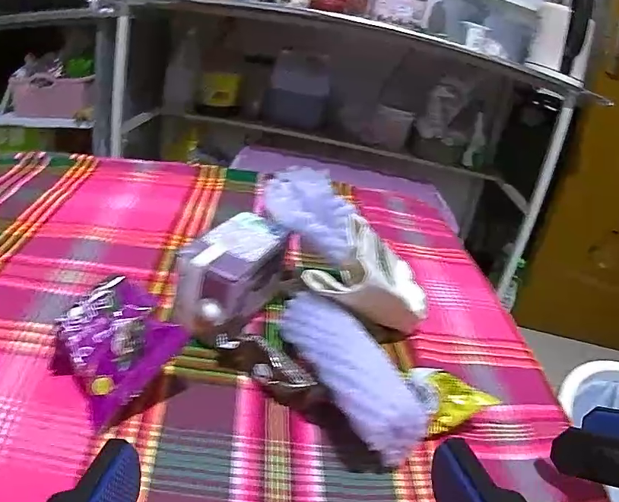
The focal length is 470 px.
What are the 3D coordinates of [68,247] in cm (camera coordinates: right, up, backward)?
(-18.2, 0.7, -32.3)

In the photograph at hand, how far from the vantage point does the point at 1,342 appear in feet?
0.725

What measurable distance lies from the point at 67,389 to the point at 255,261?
120 mm

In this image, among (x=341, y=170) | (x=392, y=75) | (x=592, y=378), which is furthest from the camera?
(x=392, y=75)

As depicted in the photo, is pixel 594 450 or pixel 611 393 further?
pixel 611 393

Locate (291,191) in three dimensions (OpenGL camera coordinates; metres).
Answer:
(-0.010, 0.035, -0.269)

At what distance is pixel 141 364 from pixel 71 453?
0.173ft

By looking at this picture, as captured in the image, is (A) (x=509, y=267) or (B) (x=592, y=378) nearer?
(B) (x=592, y=378)

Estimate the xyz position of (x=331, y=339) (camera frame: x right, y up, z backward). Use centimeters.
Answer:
(1.1, -4.4, -22.8)

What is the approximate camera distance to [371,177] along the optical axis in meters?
1.232

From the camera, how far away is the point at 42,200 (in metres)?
0.389

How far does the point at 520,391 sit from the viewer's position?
0.884ft

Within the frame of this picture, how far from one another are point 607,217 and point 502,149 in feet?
1.225

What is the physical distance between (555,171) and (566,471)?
122.2cm

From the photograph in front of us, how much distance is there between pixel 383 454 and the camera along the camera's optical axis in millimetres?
188

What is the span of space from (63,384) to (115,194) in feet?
0.837

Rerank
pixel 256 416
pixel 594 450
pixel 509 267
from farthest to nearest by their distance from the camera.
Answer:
pixel 509 267, pixel 256 416, pixel 594 450

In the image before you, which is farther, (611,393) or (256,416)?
(611,393)

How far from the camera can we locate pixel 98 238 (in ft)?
1.128

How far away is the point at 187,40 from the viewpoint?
3.802ft

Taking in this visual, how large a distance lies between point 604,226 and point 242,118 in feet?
3.523

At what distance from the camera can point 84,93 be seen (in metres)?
0.934

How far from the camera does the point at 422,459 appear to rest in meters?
0.209
